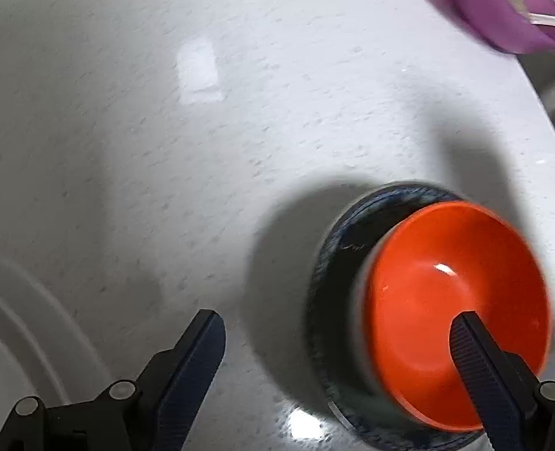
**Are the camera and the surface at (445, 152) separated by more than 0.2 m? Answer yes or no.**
yes

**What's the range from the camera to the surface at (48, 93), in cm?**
22.6 cm.

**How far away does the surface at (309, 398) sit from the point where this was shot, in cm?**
I'd say 21.1 cm.

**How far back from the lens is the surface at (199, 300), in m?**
That's 0.216 m.

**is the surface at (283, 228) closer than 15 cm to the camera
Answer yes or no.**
no

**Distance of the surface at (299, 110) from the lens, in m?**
It's roughly 0.273 m from the lens.

